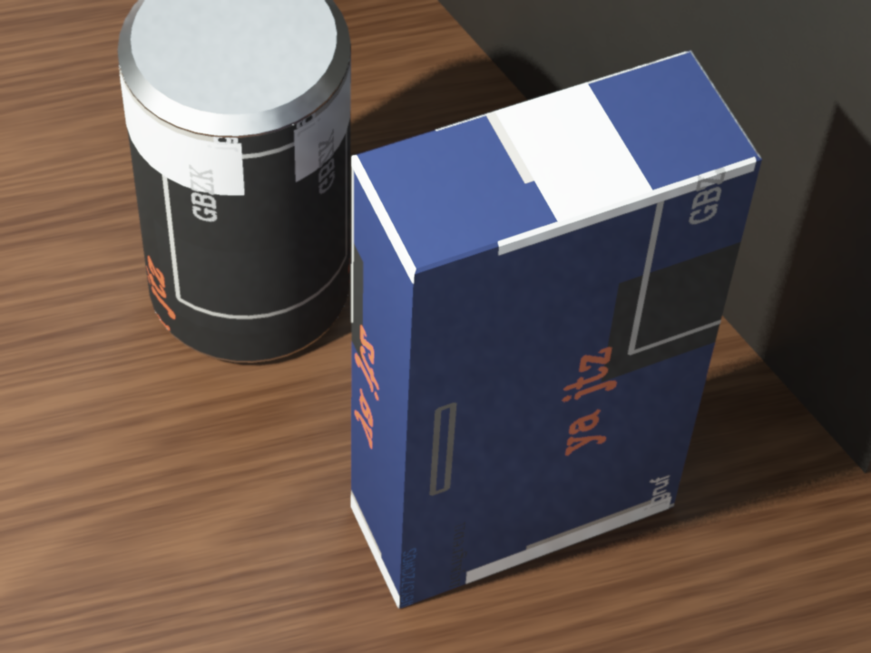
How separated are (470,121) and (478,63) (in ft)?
0.799

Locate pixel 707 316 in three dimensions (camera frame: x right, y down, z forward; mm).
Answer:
(73, -3, 574)

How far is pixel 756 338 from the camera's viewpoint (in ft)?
2.275

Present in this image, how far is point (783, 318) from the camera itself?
2.205 ft

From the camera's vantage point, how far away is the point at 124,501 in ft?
2.162

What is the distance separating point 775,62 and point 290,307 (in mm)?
168

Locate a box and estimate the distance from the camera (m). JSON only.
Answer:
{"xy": [538, 319], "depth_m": 0.539}

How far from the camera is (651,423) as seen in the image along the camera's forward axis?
2.007 feet

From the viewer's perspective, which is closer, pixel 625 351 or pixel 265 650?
pixel 625 351

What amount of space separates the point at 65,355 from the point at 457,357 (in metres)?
0.196

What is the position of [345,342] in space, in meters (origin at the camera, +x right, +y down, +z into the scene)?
(-0.029, 0.005, 0.695)

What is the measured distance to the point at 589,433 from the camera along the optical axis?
0.600 m

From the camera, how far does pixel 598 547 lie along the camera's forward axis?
2.151ft

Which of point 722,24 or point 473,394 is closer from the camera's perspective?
point 473,394

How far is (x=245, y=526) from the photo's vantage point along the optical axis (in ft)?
2.150

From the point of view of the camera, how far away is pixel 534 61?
0.736 meters

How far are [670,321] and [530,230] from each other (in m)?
0.077

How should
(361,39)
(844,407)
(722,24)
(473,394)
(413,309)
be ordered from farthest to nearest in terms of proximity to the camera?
(361,39) → (844,407) → (722,24) → (473,394) → (413,309)
